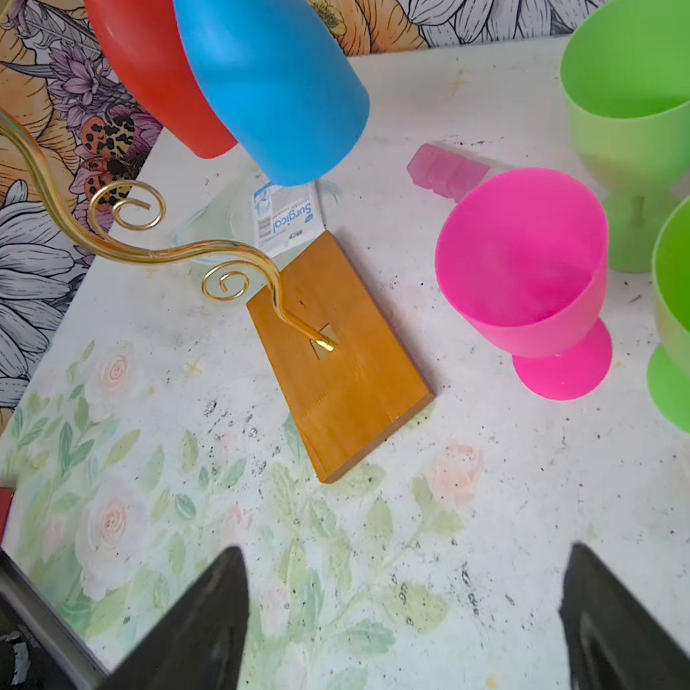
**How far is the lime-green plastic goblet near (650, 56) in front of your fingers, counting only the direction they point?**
238 mm

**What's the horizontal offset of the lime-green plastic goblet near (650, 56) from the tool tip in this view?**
143 mm right

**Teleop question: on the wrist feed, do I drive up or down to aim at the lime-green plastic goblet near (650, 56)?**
Up

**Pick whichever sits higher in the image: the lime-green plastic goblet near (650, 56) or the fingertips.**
The lime-green plastic goblet near (650, 56)

